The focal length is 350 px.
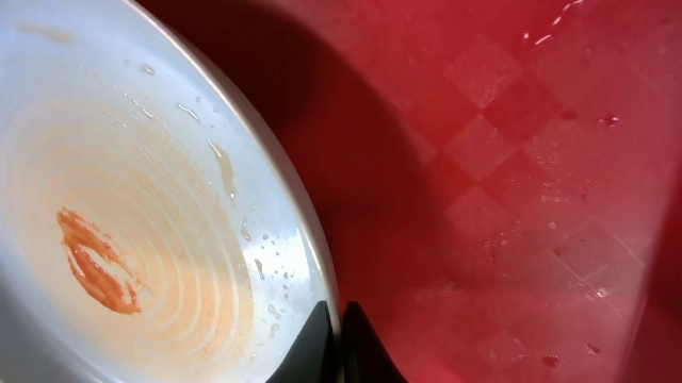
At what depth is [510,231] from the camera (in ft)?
0.295

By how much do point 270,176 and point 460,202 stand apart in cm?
5.0

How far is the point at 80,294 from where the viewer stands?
0.136m

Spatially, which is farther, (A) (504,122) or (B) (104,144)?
(B) (104,144)

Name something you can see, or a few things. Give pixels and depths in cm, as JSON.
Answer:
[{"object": "smeared plate", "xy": [140, 192], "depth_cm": 10.6}]

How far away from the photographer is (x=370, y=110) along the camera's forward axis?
8.9cm

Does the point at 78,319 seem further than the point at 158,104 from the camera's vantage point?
Yes

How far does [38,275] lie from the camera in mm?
140

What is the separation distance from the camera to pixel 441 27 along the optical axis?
0.078 m

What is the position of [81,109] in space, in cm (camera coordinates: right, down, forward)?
(-7.6, -2.4, 10.2)

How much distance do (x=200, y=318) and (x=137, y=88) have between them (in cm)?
7.5

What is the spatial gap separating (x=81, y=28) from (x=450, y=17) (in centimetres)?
9.5

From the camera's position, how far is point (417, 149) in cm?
8.9

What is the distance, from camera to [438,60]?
0.080m

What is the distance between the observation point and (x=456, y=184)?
0.293 feet

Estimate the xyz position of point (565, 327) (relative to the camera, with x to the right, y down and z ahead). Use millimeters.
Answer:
(63, 38, 95)

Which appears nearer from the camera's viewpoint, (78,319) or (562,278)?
(562,278)
